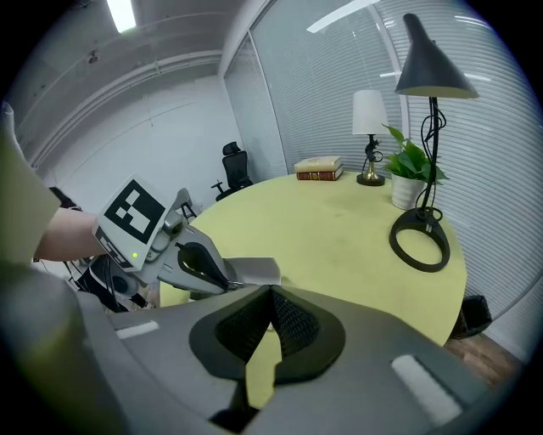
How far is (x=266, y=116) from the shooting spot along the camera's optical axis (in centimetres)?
121.4

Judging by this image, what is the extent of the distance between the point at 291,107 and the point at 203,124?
1686 millimetres

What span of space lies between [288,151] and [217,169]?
1.434 meters

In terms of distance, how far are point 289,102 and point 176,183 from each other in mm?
2097

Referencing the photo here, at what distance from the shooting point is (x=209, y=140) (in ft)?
6.144

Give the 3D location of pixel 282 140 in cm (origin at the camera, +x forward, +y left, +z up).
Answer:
(122.6, -10.8, 81.9)

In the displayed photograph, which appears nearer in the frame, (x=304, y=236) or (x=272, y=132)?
(x=304, y=236)

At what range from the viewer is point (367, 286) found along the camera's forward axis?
16.3 cm

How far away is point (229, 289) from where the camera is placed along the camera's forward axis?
19.0 cm

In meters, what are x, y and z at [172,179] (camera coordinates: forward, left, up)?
(1.820, 1.693, 0.661)

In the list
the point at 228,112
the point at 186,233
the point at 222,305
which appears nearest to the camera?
the point at 222,305

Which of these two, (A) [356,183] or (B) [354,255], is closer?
(B) [354,255]

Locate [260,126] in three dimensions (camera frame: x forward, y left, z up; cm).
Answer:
(140.1, 13.7, 115.5)

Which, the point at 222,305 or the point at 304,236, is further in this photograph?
the point at 304,236

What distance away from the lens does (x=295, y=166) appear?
67.9 centimetres

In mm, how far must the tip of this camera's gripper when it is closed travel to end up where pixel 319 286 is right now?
134

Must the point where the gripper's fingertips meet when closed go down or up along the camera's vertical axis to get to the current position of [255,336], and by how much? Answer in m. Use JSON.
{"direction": "down", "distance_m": 0.037}

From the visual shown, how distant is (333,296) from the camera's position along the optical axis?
0.170 meters

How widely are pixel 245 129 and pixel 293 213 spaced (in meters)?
1.992

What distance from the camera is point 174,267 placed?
13.5cm

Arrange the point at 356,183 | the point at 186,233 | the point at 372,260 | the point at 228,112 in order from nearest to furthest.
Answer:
the point at 186,233 < the point at 372,260 < the point at 356,183 < the point at 228,112

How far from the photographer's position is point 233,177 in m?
2.088

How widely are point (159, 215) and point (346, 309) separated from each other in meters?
0.205

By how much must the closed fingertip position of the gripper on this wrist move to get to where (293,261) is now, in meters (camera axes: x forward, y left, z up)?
(0.143, -0.052, -0.033)

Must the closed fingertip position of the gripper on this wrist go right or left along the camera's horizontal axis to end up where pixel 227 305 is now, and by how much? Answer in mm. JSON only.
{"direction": "left", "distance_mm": 21}

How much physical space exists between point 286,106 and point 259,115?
53.4 cm

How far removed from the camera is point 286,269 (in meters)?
0.236
